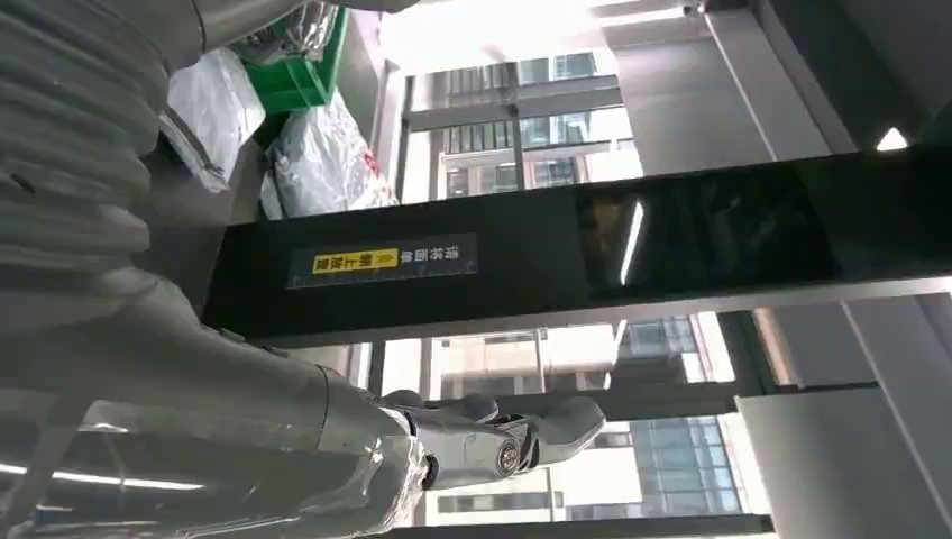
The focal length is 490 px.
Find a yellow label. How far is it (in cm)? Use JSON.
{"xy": [362, 261], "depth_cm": 50.6}
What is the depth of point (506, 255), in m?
0.484
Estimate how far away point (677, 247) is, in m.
0.461
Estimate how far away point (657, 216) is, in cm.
48.1
